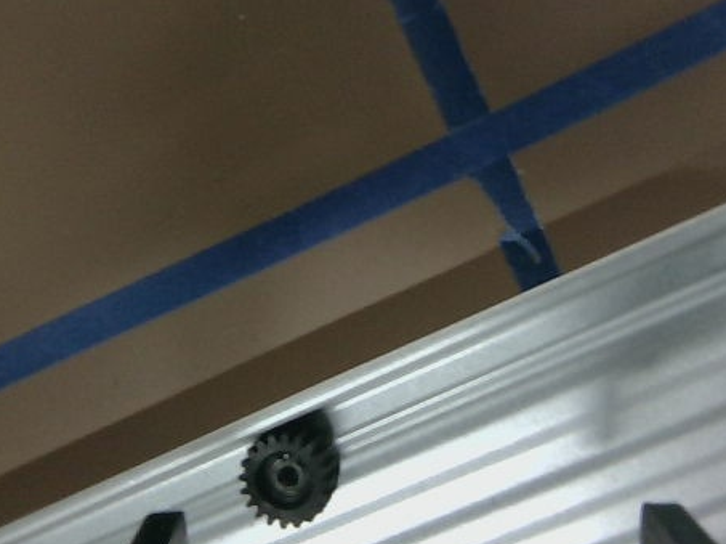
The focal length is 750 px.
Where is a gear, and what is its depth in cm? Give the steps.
Location: (292, 469)
Edge pixels: (244, 470), (333, 487)
Span in the image = √((333 − 244)² + (487 − 470)²) = 91 px
True span ≈ 2.0 cm
Distance from the camera = focal length × true span / span in the image = 750 × 2.0 / 91 = 16.5 cm
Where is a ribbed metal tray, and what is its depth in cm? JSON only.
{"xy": [683, 369], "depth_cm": 16.6}
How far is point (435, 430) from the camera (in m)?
0.17
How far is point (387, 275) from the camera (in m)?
0.17
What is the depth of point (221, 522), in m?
0.18
